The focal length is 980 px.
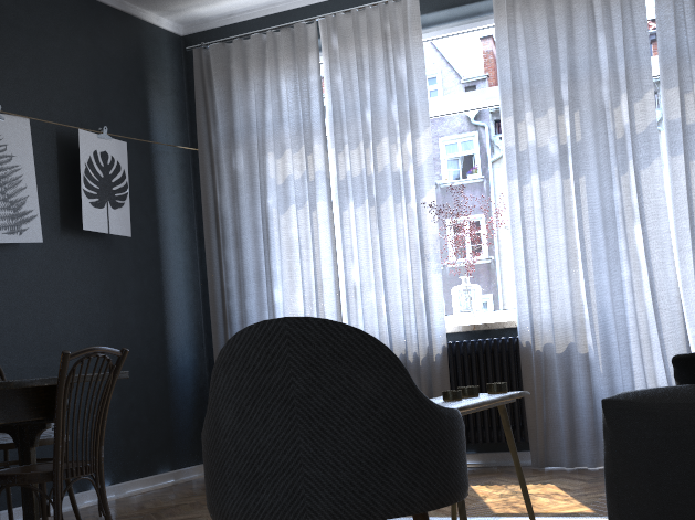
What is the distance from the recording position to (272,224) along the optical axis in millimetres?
6240

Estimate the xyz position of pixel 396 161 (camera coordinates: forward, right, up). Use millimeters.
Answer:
(5777, 287, 573)

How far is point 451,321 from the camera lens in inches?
236

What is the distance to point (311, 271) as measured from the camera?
240 inches

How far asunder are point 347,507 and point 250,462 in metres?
0.24

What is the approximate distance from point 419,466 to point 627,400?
48 cm

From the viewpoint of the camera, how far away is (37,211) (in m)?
5.28

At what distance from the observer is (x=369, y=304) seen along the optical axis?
5.83 meters

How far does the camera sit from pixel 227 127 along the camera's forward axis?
20.9 ft

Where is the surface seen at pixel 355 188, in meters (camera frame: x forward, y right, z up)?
(5.90, 0.05, 0.43)

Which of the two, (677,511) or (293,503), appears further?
(293,503)

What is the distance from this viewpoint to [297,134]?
6.16 meters

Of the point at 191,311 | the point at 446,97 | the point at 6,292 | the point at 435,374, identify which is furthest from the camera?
the point at 191,311

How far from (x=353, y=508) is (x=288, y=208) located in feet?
13.8

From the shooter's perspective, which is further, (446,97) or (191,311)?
(191,311)

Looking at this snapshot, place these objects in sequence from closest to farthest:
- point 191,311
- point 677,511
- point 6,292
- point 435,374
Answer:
point 677,511
point 6,292
point 435,374
point 191,311

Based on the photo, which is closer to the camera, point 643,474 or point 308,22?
point 643,474

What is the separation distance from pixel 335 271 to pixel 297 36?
57.5 inches

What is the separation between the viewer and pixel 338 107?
5989 millimetres

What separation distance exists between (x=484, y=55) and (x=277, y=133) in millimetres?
1356

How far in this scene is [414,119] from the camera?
18.8 feet

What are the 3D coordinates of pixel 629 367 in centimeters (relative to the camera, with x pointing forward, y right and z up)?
(507, 149, -56)

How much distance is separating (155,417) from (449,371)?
184 centimetres
